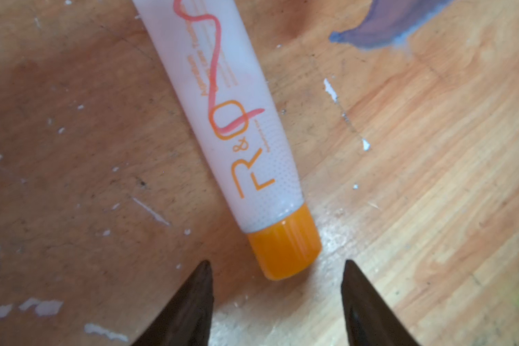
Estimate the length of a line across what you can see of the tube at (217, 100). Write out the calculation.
Physical size ≈ 3.7 cm
Endpoints: (186, 115), (264, 78)
Apparent size = sqrt((264 - 186)^2 + (115 - 78)^2) = 86 px
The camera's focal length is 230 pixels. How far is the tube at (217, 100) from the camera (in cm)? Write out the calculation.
Depth = focal length * physical size / apparent size = 230 * 3.7 / 86 = 9.9 cm
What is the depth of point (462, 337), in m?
0.12
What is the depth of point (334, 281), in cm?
11.6
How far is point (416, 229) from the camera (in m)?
0.12
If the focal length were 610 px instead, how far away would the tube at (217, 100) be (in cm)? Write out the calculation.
Depth = focal length * physical size / apparent size = 610 * 3.7 / 86 = 26.2 cm
